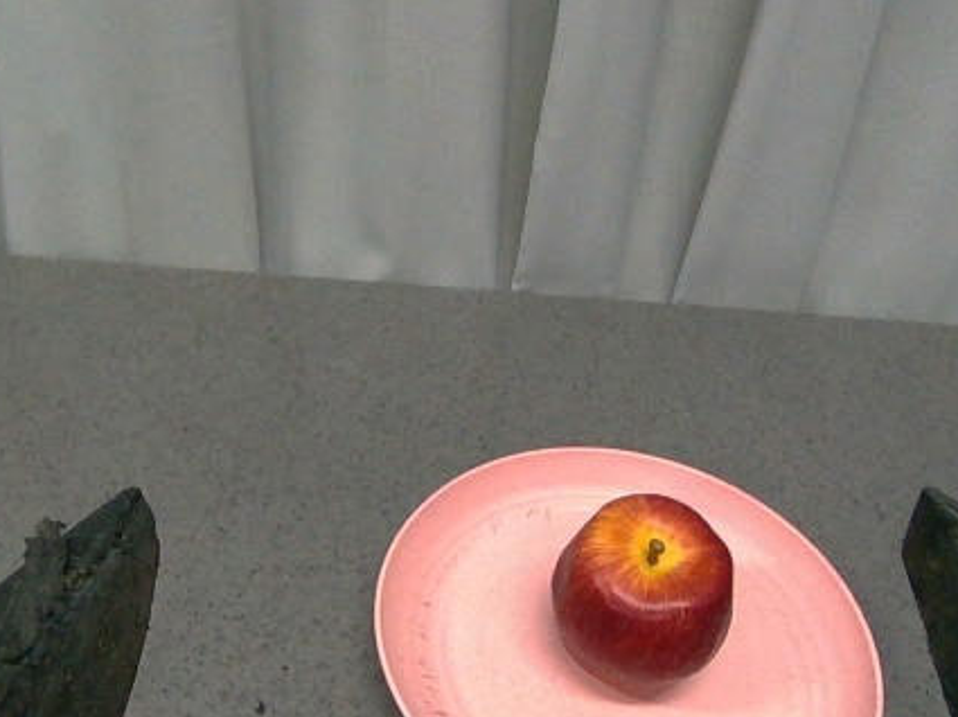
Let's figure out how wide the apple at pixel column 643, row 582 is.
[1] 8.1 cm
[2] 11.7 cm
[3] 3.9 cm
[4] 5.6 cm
1
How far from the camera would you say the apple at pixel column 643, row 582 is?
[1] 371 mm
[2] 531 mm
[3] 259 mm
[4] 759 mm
1
